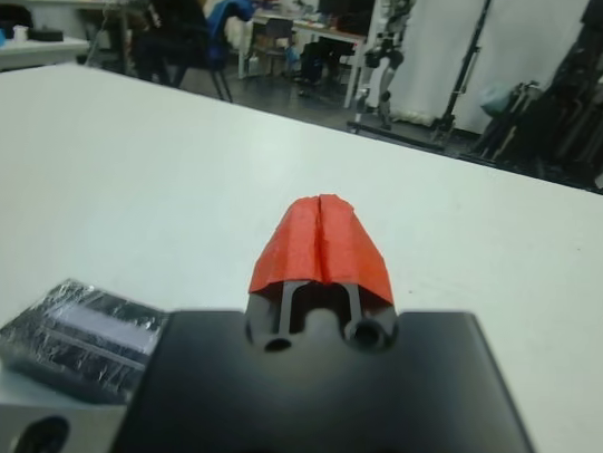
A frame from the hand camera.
(1) whether the spot at pixel (94, 131) is farther from the viewer than the spot at pixel (574, 13)
Solution: No.
(2) how far the spot at pixel (292, 15) from the spot at pixel (472, 69)
Report lengths in centimetres.
Solution: About 204 centimetres.
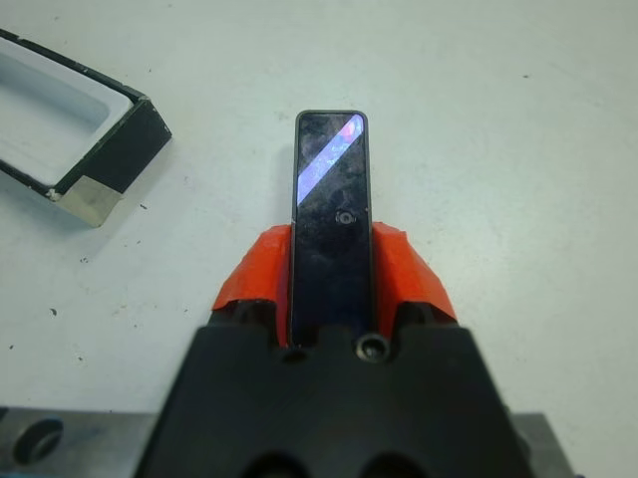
(3) whether the spot at pixel (597, 164) is farther from the viewer than the spot at pixel (356, 206)
Solution: Yes.
(4) how far the spot at pixel (14, 69) from the spot at pixel (569, 341)
Report lengths in centimetres.
Solution: About 25 centimetres.
